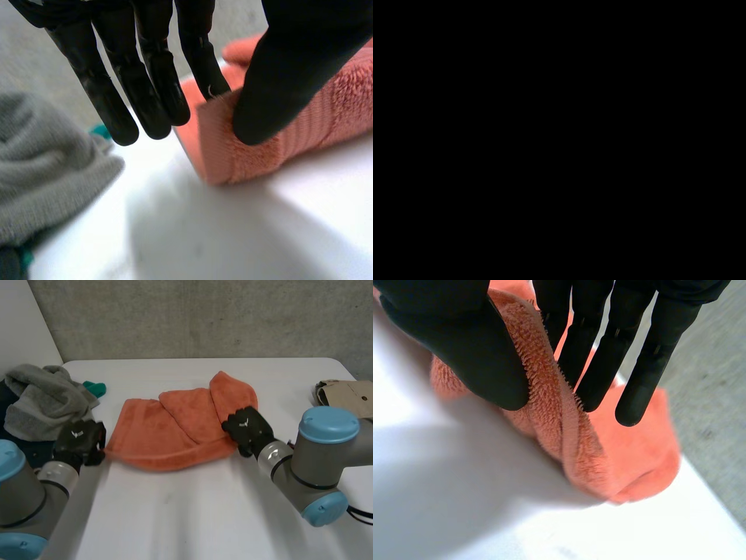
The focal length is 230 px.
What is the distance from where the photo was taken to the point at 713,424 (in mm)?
525

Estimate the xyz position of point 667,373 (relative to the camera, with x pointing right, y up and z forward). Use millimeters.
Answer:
(284, 115, 585)

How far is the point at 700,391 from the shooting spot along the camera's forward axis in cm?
54.2

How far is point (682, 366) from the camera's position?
56.5 centimetres

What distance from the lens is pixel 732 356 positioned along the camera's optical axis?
50.4 cm

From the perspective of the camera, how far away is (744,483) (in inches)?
19.43

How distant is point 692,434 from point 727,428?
0.071 meters

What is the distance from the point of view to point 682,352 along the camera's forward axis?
564mm

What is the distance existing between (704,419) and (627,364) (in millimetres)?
241

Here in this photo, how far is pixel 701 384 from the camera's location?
21.27 inches

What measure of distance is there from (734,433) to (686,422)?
97 mm

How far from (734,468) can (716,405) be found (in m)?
0.143

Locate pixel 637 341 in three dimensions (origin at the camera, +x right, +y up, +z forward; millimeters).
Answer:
(220, 211, 630)

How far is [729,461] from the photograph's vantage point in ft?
1.671

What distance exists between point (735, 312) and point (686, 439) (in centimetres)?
30.1

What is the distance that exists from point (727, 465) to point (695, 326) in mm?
330

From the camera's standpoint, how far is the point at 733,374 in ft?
1.651

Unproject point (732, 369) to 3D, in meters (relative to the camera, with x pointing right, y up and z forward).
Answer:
(0.388, 0.108, 0.504)
